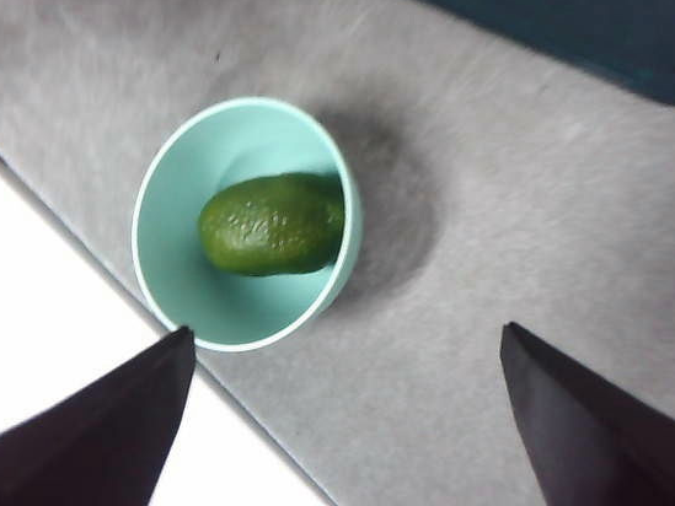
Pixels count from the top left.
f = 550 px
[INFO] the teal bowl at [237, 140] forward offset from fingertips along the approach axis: 187 millimetres
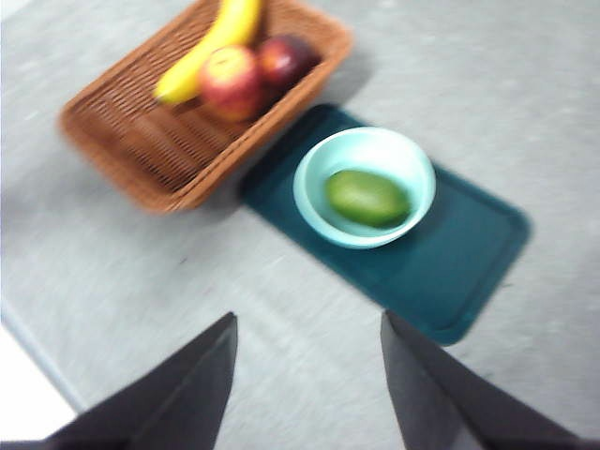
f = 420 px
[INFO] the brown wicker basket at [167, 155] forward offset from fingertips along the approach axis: 372 millimetres
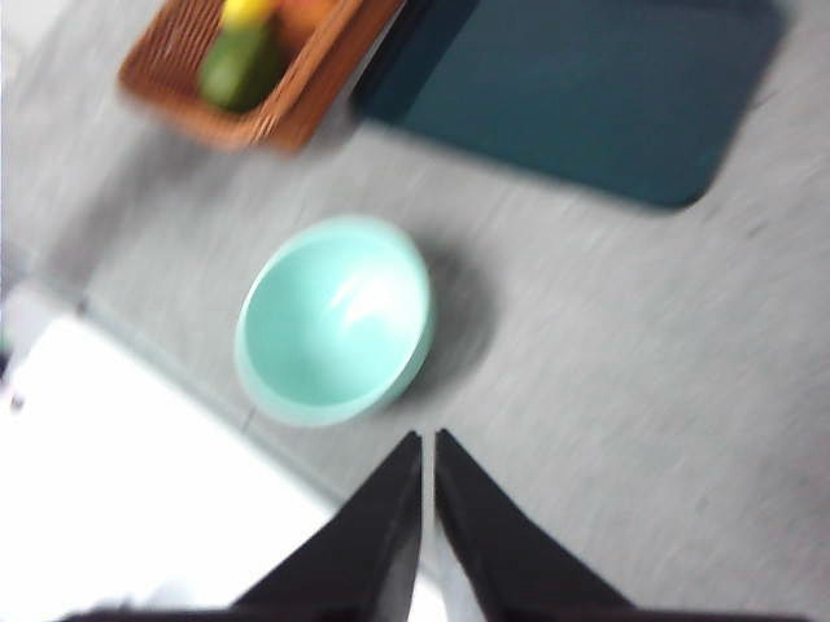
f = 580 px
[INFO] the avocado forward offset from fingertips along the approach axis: 389 millimetres
